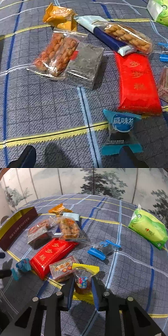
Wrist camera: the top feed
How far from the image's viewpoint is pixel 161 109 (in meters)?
0.153

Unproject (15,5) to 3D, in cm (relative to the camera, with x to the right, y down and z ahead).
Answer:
(-21.0, -26.6, 34.4)

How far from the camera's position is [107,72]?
191 millimetres

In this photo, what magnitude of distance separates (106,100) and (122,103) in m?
0.021

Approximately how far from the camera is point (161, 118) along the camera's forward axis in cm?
15.4

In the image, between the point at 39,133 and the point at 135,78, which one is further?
the point at 135,78

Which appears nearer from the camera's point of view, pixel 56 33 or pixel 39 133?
pixel 39 133

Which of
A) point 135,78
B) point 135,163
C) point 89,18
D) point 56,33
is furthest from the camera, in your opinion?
point 89,18

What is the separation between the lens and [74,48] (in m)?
0.185

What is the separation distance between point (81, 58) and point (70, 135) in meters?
0.092

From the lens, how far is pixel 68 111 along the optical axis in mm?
155

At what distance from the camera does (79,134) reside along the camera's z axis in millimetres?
140

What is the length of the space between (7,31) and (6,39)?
0.117ft

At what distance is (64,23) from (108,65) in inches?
4.76

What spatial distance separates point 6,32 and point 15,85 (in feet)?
0.533

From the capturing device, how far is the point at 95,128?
14.5 cm

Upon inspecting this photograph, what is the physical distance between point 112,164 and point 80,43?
0.158 m

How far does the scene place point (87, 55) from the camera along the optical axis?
17.1cm

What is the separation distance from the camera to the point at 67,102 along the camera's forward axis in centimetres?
16.1

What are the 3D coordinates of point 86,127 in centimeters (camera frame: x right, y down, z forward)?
(0.3, 4.8, 14.5)

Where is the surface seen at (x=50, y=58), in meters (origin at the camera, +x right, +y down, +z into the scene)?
(-0.045, -0.036, 0.177)

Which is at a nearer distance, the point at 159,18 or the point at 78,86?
the point at 78,86

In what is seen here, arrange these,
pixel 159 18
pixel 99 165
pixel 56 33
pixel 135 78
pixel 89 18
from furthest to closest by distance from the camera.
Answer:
pixel 159 18, pixel 89 18, pixel 56 33, pixel 135 78, pixel 99 165
